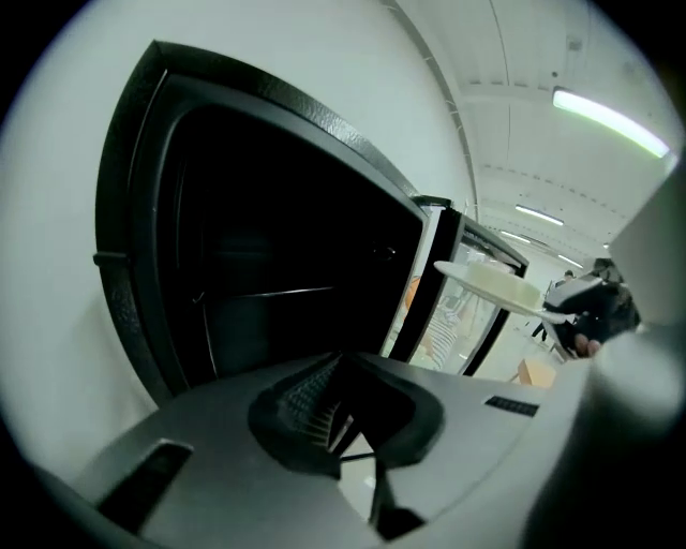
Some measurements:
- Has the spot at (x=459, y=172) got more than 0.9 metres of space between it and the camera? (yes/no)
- yes
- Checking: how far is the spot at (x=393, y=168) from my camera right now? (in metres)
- approximately 0.15 metres
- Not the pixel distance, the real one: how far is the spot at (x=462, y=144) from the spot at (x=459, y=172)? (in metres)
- approximately 0.45 metres
